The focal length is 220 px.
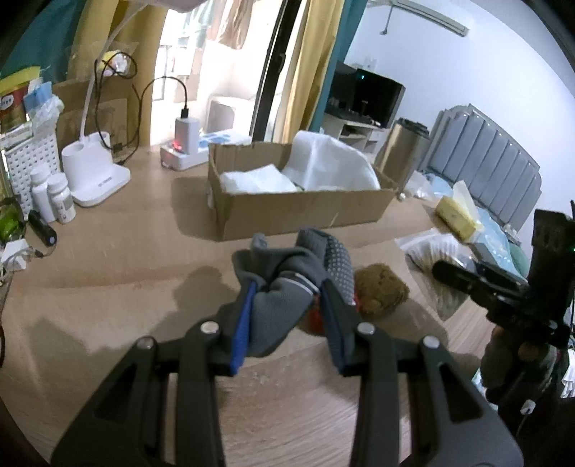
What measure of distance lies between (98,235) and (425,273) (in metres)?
0.350

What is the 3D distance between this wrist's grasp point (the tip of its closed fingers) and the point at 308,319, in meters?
0.077

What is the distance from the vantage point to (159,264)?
0.194 metres

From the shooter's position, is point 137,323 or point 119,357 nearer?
point 119,357

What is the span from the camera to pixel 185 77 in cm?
171.6

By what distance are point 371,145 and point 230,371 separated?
2.016m

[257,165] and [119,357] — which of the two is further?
[257,165]

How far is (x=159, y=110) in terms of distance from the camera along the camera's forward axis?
1.754m

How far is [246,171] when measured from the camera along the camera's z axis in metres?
0.315

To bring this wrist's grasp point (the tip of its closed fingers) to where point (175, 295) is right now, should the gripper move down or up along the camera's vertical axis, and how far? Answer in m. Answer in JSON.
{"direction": "down", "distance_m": 0.023}

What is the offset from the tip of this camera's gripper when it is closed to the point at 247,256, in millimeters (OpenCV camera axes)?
(-24, -20, 7)

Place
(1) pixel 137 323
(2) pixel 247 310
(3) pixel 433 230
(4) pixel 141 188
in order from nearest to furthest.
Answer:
1. (2) pixel 247 310
2. (1) pixel 137 323
3. (4) pixel 141 188
4. (3) pixel 433 230

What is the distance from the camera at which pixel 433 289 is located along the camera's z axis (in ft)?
0.524

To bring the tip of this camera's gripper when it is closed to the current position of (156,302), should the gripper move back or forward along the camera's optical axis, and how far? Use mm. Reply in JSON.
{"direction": "forward", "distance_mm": 33}

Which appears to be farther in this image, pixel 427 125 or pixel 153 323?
pixel 427 125

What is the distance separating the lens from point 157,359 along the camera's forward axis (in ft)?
0.200

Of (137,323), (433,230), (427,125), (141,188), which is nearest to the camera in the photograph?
(137,323)

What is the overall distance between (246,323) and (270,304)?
0.049ft

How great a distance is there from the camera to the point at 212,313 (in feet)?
0.571

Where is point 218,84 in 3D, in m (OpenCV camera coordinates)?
(-0.770, -1.688, 2.014)

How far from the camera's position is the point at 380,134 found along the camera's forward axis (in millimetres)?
1711

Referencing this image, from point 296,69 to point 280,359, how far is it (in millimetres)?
1042

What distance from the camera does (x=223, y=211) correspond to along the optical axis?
8.34 inches

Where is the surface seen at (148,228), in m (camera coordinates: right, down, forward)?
(-0.162, -0.004, 0.223)

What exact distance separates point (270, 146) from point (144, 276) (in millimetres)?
242

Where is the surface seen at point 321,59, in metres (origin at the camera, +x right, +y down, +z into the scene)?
(0.175, -0.840, 0.821)

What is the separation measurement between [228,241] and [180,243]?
5.5 cm
